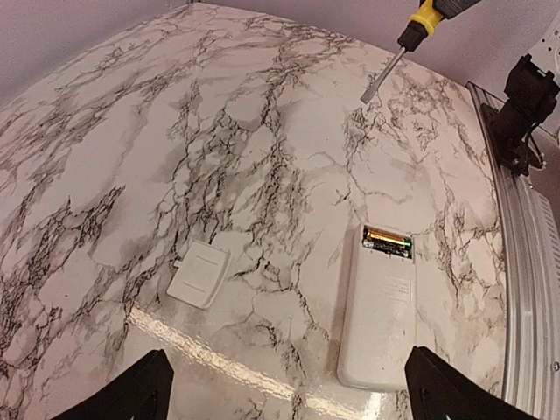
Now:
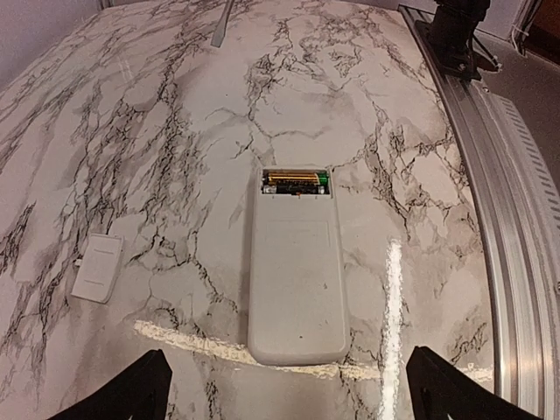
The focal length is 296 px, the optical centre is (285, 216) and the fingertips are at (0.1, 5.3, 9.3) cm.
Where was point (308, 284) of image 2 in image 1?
[392, 329]
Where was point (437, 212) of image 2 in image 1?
[479, 288]
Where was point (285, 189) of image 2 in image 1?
[379, 246]
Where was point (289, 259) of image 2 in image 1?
[380, 306]
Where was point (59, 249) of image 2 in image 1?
[152, 244]
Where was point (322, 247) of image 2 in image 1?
[404, 301]
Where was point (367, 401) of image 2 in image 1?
out of view
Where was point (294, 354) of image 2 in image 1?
[375, 381]
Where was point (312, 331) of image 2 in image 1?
[391, 365]
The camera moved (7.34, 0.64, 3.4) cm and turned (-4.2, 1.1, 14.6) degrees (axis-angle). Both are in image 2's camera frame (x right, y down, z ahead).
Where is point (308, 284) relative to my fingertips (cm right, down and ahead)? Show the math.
Same point in image 1: (392, 329)
Lens distortion: too large to triangulate
Depth by eye ~ 15.7 cm
Right of the camera = (x - centre x) * depth / focal length = (308 - 285) * 15.7 / 296 = 1.2 cm
Down from the camera = (y - centre y) * depth / focal length = (284 - 216) * 15.7 / 296 = 3.6 cm
Offset = (right, down, depth) - fingertips = (1.2, 3.6, 15.7) - (0.1, 5.3, 9.3) = (1.1, -1.7, 6.4) cm
Would the fingertips close on that exact spot? no
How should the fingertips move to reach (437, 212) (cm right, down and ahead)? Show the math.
Same point in image 1: (479, 288)
Lens distortion: too large to triangulate
Depth by eye ~ 20.8 cm
Right of the camera ~ 11.7 cm
Down from the camera ~ -0.3 cm
Offset = (right, down, depth) - fingertips = (11.7, -0.3, 20.8) - (0.1, 5.3, 9.3) = (11.6, -5.6, 11.5) cm
Would the fingertips close on that exact spot? no
